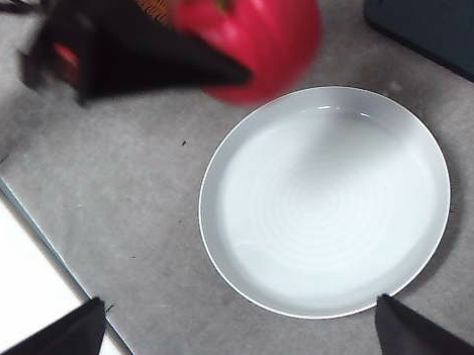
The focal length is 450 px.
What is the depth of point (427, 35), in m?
0.372
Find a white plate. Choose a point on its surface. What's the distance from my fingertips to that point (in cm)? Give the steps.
Where the fingertips would meet: at (244, 310), depth ≈ 12.3 cm
White plate: at (325, 196), depth ≈ 35.1 cm
Ahead = object depth - fingertip depth = 35.1 - 12.3 = 22.8 cm
Right of the fingertips ≈ 6.5 cm
Down from the fingertips ≈ -3.3 cm
Straight-line distance = √(ahead² + right² + down²) = √(22.8² + 6.5² + (-3.3)²) = 23.9 cm
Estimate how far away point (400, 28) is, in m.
0.381
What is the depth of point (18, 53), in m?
0.550
